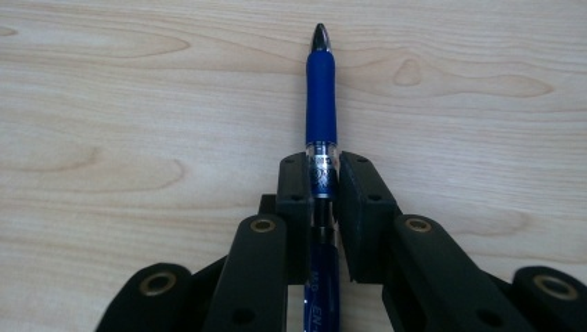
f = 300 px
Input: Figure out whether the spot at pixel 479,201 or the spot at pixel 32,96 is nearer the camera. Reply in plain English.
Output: In the comparison between the spot at pixel 32,96 and the spot at pixel 479,201, the closer to the camera is the spot at pixel 479,201.
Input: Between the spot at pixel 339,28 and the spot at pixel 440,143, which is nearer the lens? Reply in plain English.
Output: Between the spot at pixel 440,143 and the spot at pixel 339,28, the lens is nearest to the spot at pixel 440,143.
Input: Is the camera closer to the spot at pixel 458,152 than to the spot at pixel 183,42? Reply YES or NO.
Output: YES
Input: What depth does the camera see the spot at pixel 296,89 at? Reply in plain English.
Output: The distance from the camera to the spot at pixel 296,89 comes out to 0.135m.
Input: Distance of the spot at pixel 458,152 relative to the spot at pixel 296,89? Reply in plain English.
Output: Measured in 3D, the distance from the spot at pixel 296,89 to the spot at pixel 458,152 is 0.073m.
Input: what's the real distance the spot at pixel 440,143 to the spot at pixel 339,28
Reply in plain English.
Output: The spot at pixel 440,143 and the spot at pixel 339,28 are 0.072m apart.
